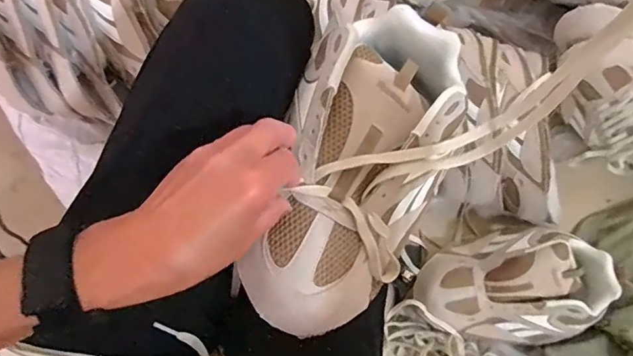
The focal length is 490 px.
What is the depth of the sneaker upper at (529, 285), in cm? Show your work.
Edges: (412, 286), (621, 286)
Real span: about 27.8 cm
Span in the image = 621 - 412 = 209 px
Depth = focal length * real span / span in the image = 490 * 27.8 / 209 = 65.2 cm
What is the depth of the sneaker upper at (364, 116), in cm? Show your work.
Edges: (412, 7), (284, 331)
Real span: about 25.5 cm
Span in the image = sqrt((412 - 284)^2 + (331 - 7)^2) = 348 px
Depth = focal length * real span / span in the image = 490 * 25.5 / 348 = 35.9 cm
